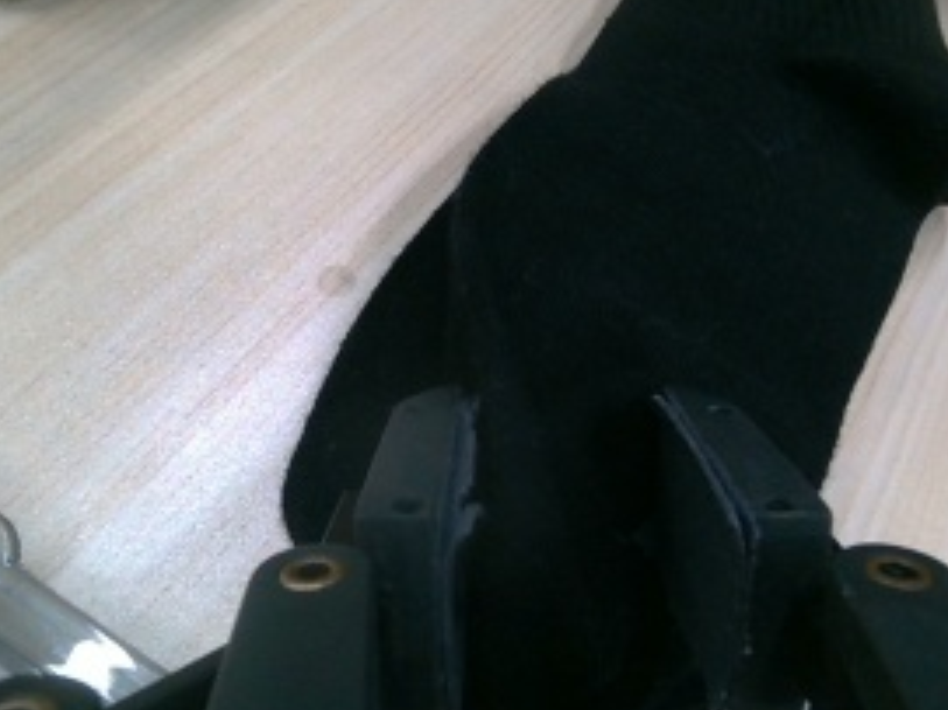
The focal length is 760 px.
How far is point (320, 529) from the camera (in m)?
0.098
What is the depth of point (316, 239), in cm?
12.9
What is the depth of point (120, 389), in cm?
10.8
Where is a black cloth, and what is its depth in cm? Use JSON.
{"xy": [662, 246], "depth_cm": 13.4}
